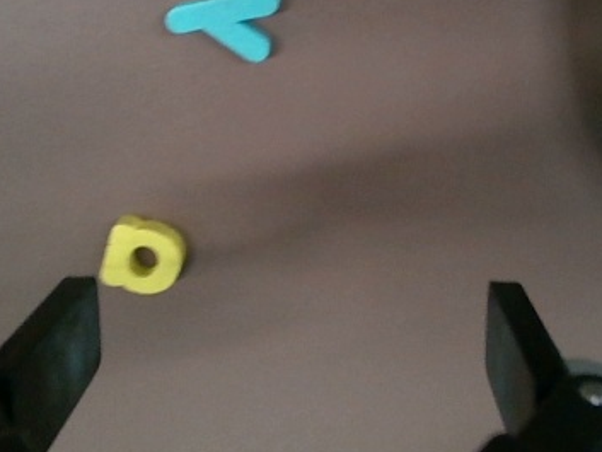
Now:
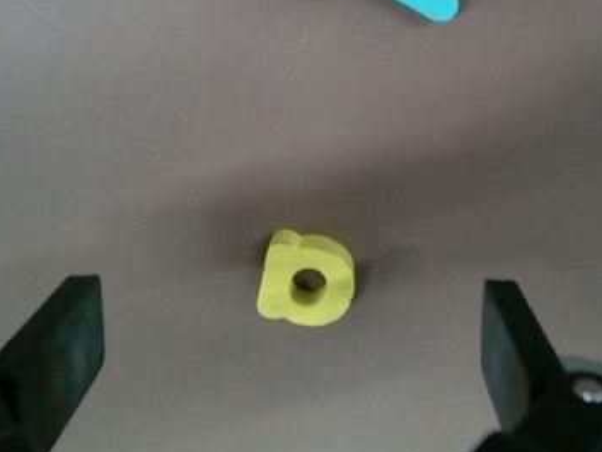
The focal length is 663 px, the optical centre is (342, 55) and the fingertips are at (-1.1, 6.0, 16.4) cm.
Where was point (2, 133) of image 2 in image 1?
out of view
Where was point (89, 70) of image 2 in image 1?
out of view
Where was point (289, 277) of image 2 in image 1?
[128, 252]
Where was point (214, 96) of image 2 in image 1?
[79, 104]
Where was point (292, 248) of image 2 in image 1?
[133, 229]
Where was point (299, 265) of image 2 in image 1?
[137, 243]
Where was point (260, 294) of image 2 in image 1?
[103, 264]
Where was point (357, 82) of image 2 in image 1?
[191, 102]
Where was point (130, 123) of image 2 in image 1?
[10, 120]
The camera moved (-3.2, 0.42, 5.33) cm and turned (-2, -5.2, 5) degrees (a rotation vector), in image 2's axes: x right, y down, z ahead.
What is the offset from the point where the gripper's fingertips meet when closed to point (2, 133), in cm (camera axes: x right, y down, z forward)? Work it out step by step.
Same point in image 1: out of view, so can't triangulate
Estimated depth ≈ 17.4 cm
Right of the camera = (x − centre x) × depth / focal length = (2 − 342) × 17.4 / 663 = -8.9 cm
Down from the camera = (y − centre y) × depth / focal length = (133 − 55) × 17.4 / 663 = 2.0 cm
Offset = (right, down, depth) − fingertips = (-8.9, 2.0, 17.4) − (-1.1, 6.0, 16.4) = (-7.8, -4.0, 1.0) cm
Between the fingers? no
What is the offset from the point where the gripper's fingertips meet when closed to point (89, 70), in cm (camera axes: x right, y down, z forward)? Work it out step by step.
Same point in image 1: out of view, so can't triangulate
Estimated depth ≈ 16.9 cm
Right of the camera = (x − centre x) × depth / focal length = (89 − 342) × 16.9 / 663 = -6.4 cm
Down from the camera = (y − centre y) × depth / focal length = (70 − 55) × 16.9 / 663 = 0.4 cm
Offset = (right, down, depth) − fingertips = (-6.4, 0.4, 16.9) − (-1.1, 6.0, 16.4) = (-5.3, -5.6, 0.5) cm
Between the fingers? no
